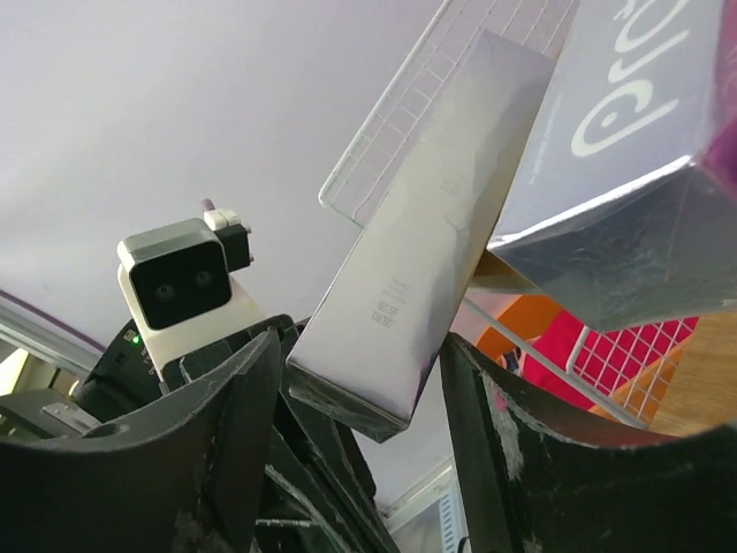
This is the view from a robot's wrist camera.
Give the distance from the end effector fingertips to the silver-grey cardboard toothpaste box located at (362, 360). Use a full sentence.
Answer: The distance from the fingertips to the silver-grey cardboard toothpaste box located at (362, 360) is 2.1 cm.
